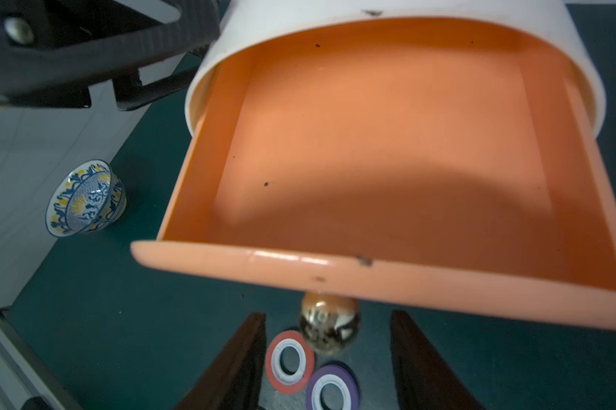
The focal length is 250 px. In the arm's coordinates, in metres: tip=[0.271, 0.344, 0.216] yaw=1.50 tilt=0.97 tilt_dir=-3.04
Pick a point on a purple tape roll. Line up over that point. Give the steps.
Purple tape roll: pixel (332, 373)
Where the gripper would land: (330, 333)
Error right in the image ≈ -0.044 m
Error up in the image ≈ -0.036 m
Image right, in the arm's axes = (cos(yaw), sin(yaw)) = (cos(1.50), sin(1.50)) = (0.071, 0.997)
Image up, in the arm's axes = (-sin(yaw), cos(yaw)) = (-0.997, 0.071)
Move = error right · image right + error up · image up = -0.044 · (0.071, 0.997) + (-0.036) · (-0.997, 0.071) = (0.033, -0.046) m
Goal = tip + move = (0.271, 0.344) + (0.033, -0.046) = (0.304, 0.298) m
Length of the move = √(0.033² + (-0.046)²) = 0.057 m
Lined up to begin with (within 0.02 m)? 0.057 ≥ 0.02, so no
